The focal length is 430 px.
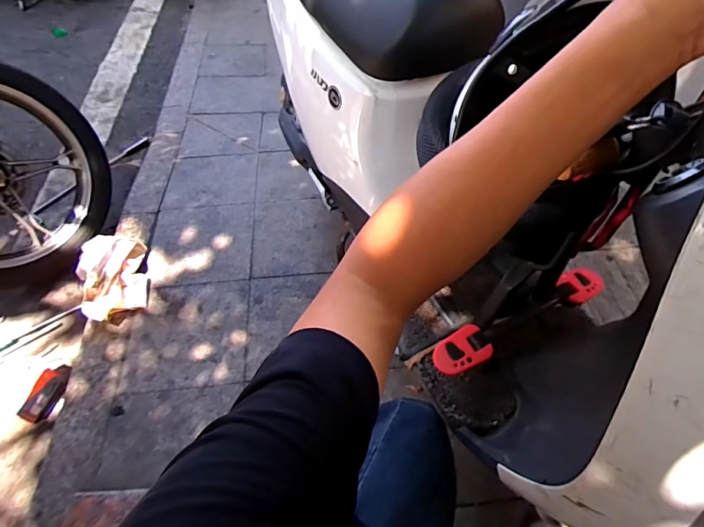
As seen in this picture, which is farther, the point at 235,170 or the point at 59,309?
the point at 235,170

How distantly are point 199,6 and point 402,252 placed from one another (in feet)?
8.01

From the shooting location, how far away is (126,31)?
6.680ft

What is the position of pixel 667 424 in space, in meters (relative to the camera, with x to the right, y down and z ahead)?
(0.215, 0.110, 0.297)

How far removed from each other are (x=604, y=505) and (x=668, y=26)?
0.38 meters

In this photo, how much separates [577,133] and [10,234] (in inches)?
60.11

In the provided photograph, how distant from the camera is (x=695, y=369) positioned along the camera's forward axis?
270 millimetres

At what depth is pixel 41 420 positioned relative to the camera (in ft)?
3.25

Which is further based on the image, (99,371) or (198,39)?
(198,39)

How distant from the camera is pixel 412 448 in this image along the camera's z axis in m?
0.65

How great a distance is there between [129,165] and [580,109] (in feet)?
4.99

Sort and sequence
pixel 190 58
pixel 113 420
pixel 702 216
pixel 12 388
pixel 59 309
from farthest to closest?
pixel 190 58
pixel 59 309
pixel 12 388
pixel 113 420
pixel 702 216

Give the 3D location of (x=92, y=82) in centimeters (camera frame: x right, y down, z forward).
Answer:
(-107.5, -75.1, 180.0)

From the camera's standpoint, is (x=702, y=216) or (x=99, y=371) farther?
(x=99, y=371)

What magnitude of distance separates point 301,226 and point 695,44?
44.63 inches

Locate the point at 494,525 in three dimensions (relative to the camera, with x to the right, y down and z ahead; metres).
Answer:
(0.270, 0.499, 0.825)

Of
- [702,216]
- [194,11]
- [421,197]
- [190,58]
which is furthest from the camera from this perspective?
[194,11]

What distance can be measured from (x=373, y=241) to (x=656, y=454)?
257 mm

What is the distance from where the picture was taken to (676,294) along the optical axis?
0.852ft

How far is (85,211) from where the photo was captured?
4.190 feet

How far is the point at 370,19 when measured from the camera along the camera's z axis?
0.61m

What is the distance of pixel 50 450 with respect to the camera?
0.92 meters

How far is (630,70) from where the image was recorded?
226mm
